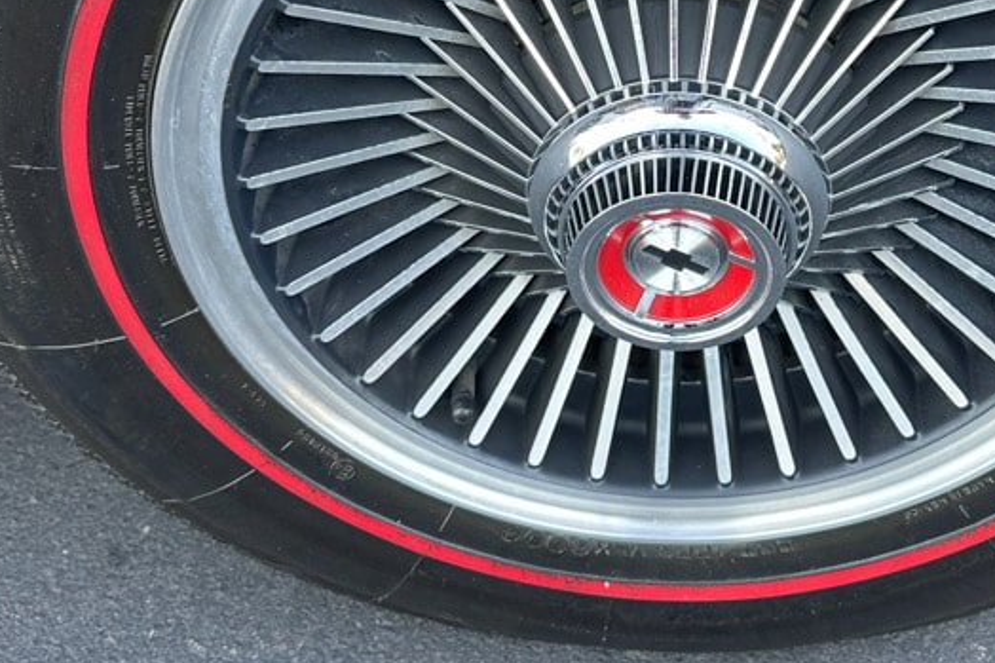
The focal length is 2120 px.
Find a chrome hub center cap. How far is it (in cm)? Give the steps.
Location: (676, 211)
Endpoints: (530, 215), (825, 209)
Apparent span = √((825 − 530)² + (215 − 209)²) = 295 px
Physical span ≈ 12.5 cm
Distance = focal length × physical span ÷ apparent span = 2120 × 12.5 ÷ 295 = 89.8 cm
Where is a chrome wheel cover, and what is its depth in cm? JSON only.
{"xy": [684, 139], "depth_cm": 89.3}
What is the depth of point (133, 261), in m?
0.913
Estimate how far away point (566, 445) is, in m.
1.010
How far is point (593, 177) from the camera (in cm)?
89.6
